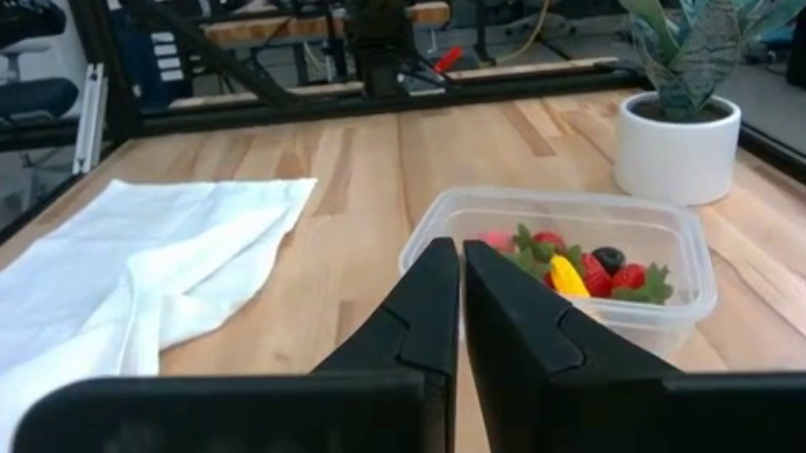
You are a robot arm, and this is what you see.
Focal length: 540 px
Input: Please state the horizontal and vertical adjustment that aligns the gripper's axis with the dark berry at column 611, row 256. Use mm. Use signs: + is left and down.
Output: (-118, 125)
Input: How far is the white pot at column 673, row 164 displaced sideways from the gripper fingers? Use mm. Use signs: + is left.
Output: -205
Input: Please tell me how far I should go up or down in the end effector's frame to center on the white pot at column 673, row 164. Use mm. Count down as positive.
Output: 99
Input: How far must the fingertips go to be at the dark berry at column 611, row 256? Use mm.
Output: 281
